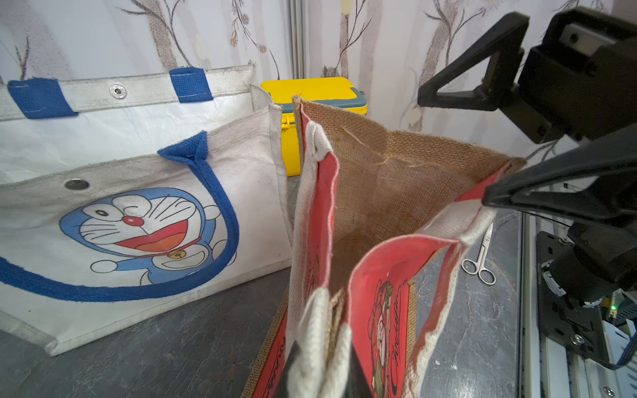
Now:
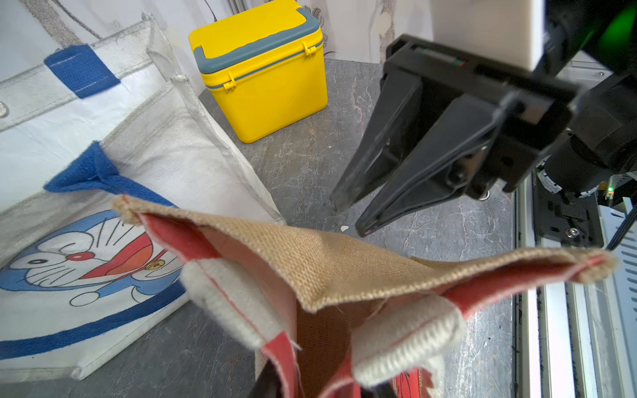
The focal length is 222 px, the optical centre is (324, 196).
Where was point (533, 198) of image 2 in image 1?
[538, 297]
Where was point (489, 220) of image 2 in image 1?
[494, 306]
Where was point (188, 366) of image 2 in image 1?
[165, 373]
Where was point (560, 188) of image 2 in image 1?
[565, 292]
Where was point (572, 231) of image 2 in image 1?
[577, 338]
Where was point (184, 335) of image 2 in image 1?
[172, 338]
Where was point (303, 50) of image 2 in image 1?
hidden
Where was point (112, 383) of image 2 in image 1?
[81, 369]
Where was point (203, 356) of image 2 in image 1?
[185, 366]
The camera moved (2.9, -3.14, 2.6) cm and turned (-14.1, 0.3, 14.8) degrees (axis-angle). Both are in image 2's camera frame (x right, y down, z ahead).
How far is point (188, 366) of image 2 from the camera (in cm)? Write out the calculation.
Same point in image 1: (165, 373)
Lens distortion: small, but non-square pixels can throw off triangulation
Depth by eye ≈ 27.2 cm
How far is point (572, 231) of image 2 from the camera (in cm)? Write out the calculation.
Same point in image 1: (577, 338)
Lens distortion: small, but non-square pixels can throw off triangulation
Depth by eye ≈ 28.3 cm
